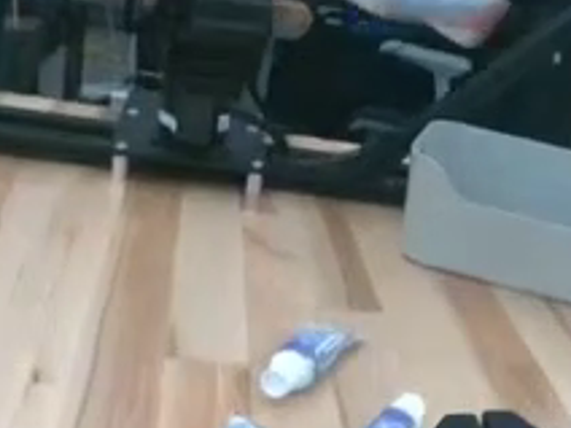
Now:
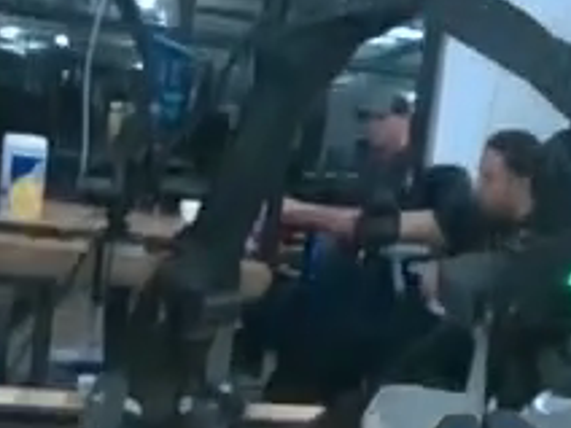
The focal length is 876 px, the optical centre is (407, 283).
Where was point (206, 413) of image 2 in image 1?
[244, 134]
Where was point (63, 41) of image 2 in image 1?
out of view
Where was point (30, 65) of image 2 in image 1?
out of view
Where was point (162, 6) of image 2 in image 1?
out of view
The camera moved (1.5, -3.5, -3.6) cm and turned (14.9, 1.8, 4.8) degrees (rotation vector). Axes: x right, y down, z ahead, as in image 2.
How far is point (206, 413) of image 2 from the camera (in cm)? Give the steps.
Same point in image 1: (244, 134)
Lens distortion: small
With the camera's turn undone = (244, 134) rotated by (-14.9, -1.8, -4.8) degrees = (214, 378)
Shift in y = 378 - 413 = -35 px
Pixels from centre = 378 - 283 = 95 px
Depth = (focal length * move down - pixels from centre * move ahead) / shift = (876 * (-3.5) - 95 * (-3.6)) / (-35) = (-3066 - (-342)) / (-35) = -2724 / (-35) = 77.8 cm
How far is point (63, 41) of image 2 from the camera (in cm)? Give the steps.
Same point in image 1: out of view, so can't triangulate
Estimated depth: about 398.5 cm
